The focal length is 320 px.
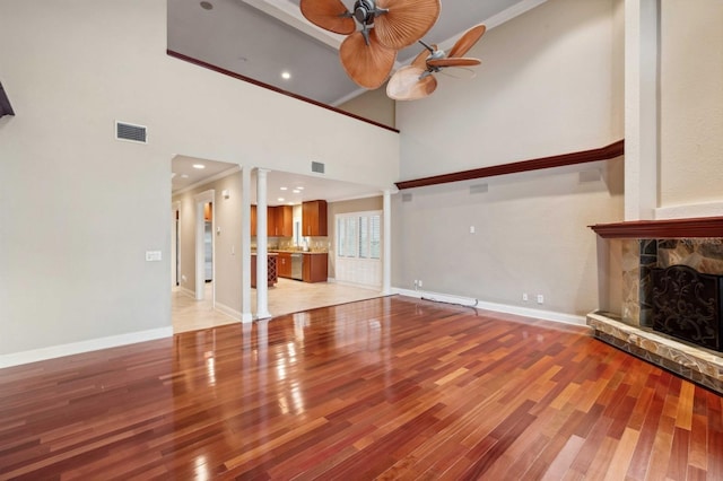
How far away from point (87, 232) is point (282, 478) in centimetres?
376

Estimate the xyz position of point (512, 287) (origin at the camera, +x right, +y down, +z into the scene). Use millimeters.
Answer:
(2705, 841, 5656)

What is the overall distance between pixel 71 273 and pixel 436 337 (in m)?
4.54

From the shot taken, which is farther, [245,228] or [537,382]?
[245,228]

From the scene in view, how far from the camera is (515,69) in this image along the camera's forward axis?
5.63 m

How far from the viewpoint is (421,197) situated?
23.5 ft

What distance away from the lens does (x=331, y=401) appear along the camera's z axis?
2.61m

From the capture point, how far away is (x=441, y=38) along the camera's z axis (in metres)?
6.42

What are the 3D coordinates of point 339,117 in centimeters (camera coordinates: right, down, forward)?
(-45, -248, 638)

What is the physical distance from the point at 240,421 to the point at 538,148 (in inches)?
225

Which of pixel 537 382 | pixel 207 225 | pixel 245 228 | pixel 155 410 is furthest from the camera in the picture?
pixel 207 225

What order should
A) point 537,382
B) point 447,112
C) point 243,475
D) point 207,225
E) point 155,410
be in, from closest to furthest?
point 243,475, point 155,410, point 537,382, point 447,112, point 207,225

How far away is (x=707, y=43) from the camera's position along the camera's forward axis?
3.30 meters

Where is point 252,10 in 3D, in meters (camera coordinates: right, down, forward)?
(-1.94, -4.09, 5.62)

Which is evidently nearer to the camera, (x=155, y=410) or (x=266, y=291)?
(x=155, y=410)

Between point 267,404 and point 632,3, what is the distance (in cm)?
608

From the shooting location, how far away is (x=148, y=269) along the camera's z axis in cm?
418

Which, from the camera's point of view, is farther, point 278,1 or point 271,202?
point 271,202

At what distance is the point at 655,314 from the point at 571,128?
294 centimetres

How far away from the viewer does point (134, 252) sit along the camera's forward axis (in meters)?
4.09

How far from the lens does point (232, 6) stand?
5449 mm

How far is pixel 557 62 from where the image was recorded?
5117 mm

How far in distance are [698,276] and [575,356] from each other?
1471mm
